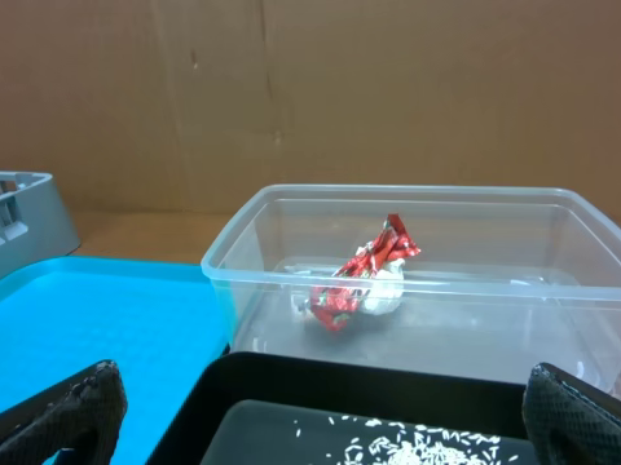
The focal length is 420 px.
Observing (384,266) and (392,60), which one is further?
(392,60)

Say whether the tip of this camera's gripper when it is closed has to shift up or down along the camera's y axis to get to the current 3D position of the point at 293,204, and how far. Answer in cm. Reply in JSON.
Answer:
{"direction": "up", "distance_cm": 6.4}

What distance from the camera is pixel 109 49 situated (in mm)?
587

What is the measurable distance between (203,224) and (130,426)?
36.5 cm

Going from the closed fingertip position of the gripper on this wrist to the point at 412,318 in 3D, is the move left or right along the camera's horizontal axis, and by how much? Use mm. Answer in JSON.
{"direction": "right", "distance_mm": 69}

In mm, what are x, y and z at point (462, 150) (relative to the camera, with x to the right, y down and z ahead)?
(207, -112, 564)

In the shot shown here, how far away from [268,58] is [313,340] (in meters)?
0.390

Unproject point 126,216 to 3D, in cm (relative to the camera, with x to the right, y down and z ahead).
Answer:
(-29.7, -2.6, 68.4)

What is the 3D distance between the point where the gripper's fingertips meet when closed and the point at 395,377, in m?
0.210

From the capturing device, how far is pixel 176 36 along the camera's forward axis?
0.561 metres

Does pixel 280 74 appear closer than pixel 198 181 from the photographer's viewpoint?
Yes

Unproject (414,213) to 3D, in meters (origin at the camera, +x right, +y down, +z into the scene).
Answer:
(0.108, -0.019, 0.432)

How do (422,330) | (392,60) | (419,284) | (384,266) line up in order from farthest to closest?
1. (392,60)
2. (384,266)
3. (422,330)
4. (419,284)

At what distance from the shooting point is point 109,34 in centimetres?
57.7

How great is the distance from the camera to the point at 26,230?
0.517m

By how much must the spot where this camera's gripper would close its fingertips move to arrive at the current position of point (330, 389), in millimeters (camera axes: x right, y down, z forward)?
(12, 79, 208)

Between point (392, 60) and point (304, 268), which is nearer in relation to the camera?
point (304, 268)

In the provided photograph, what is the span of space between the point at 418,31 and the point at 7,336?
0.558 metres

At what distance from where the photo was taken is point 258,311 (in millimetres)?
317

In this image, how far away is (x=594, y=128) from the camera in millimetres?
523

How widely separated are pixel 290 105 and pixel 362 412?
0.415 meters

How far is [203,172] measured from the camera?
2.115 ft

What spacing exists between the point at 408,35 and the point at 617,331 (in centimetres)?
40.0

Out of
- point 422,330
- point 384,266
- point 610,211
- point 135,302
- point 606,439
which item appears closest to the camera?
point 606,439

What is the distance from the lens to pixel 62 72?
0.617m

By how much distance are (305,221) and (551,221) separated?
0.249 metres

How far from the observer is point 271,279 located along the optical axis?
290mm
